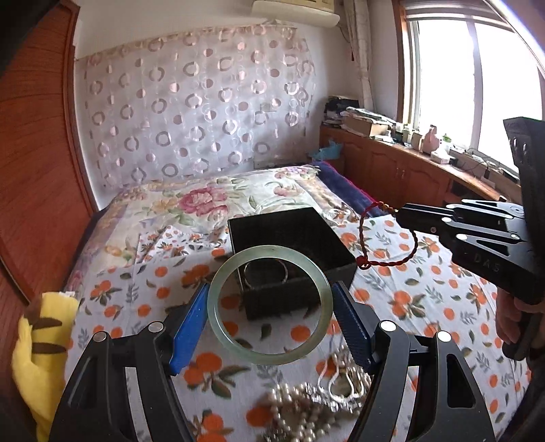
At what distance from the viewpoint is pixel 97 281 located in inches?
9.90

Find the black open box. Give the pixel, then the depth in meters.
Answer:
[327, 235], 0.271 meters

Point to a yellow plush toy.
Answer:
[37,340]

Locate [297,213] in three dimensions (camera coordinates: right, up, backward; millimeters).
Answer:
(38, 26, -303)

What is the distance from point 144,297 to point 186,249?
45.0cm

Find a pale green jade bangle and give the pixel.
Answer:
(218, 316)

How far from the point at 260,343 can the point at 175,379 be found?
0.100 metres

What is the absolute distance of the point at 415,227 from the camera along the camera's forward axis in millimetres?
145

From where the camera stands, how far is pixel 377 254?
302 millimetres

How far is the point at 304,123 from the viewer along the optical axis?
196.1cm

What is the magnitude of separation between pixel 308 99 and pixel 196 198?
1596 millimetres

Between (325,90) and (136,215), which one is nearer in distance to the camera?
(136,215)

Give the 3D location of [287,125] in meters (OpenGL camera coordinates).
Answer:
(0.157, 1.069, -1.913)

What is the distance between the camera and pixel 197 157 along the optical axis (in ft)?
6.021

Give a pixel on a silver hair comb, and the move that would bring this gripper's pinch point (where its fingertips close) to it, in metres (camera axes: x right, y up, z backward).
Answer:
(313, 405), offset (0.035, -0.111, 0.003)

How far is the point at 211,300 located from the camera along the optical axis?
105 mm

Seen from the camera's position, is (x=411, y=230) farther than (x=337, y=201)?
No

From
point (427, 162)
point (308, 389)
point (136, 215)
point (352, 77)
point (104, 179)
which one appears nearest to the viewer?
point (308, 389)

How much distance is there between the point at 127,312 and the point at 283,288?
21.1 centimetres

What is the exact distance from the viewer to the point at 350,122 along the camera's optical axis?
1639 millimetres

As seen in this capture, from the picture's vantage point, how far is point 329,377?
162mm

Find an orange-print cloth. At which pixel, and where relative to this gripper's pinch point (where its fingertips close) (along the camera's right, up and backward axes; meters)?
[426, 306], offset (0.209, -0.067, -0.083)
